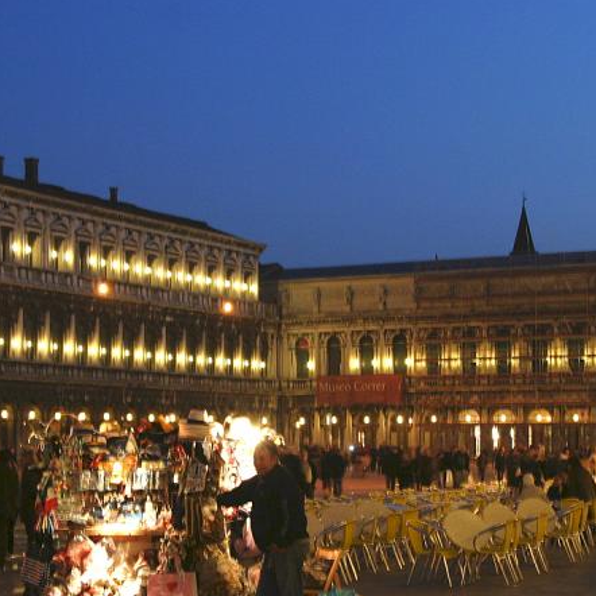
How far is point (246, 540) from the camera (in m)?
12.297
